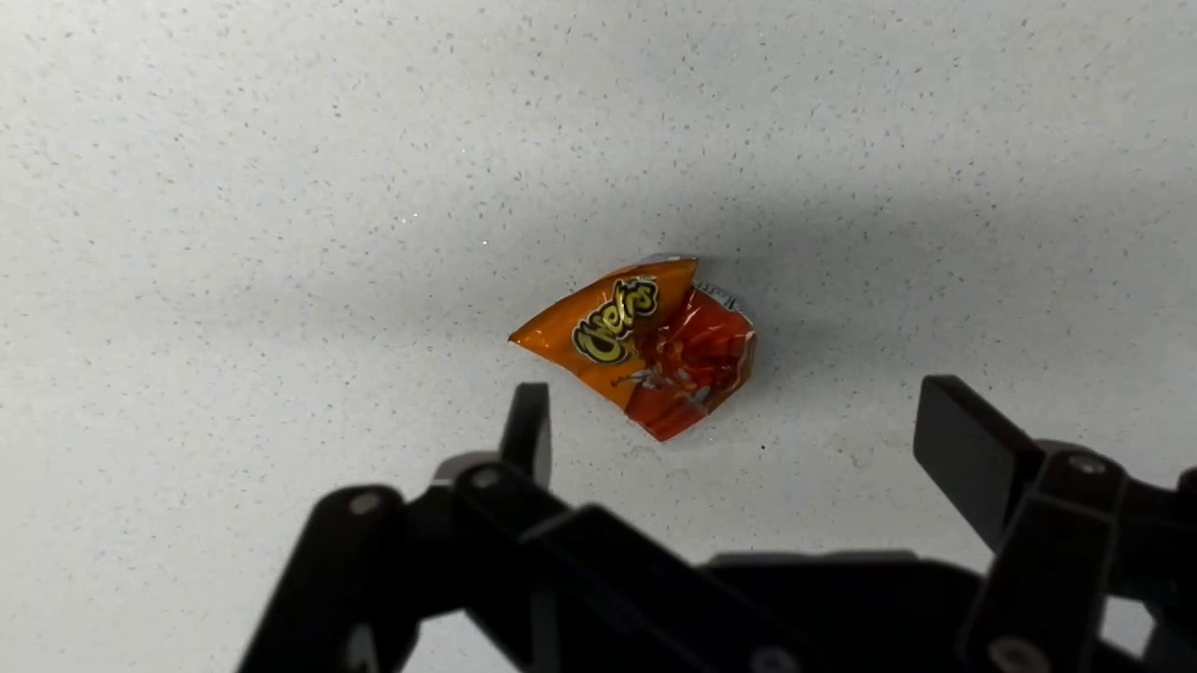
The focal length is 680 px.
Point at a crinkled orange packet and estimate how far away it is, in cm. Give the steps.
Location: (650, 335)
Edges: (593, 389), (710, 286)
Size in the image = sqrt((710 - 593)^2 + (389 - 286)^2) = 156 px
True size ≈ 9.2 cm
Distance = focal length * true size / size in the image = 680 * 9.2 / 156 = 40.1 cm
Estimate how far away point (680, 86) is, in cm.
36.4
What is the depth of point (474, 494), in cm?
10.8
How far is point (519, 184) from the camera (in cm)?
38.1
